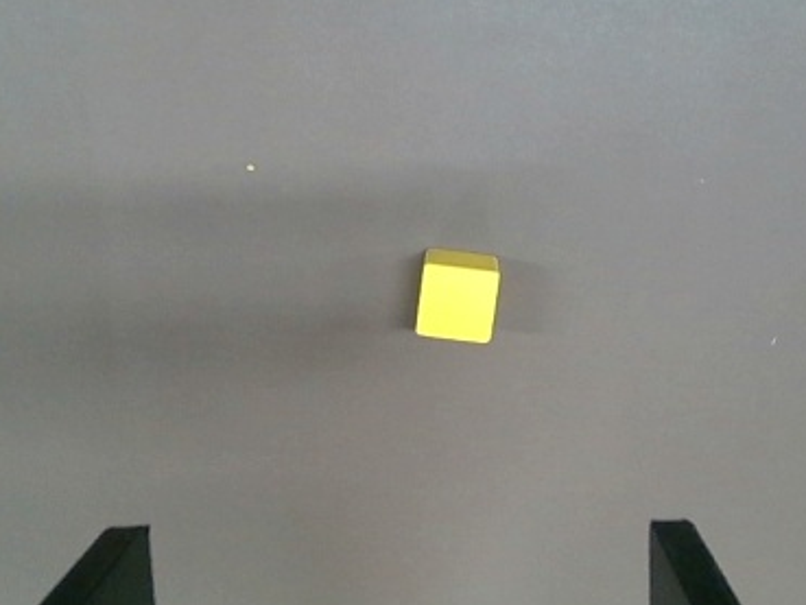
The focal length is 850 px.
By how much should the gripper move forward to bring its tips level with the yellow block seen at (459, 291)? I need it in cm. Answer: 38.0 cm.
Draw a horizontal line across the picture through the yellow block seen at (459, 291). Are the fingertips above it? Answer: No.
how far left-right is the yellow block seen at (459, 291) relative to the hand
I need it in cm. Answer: 1.6 cm right.
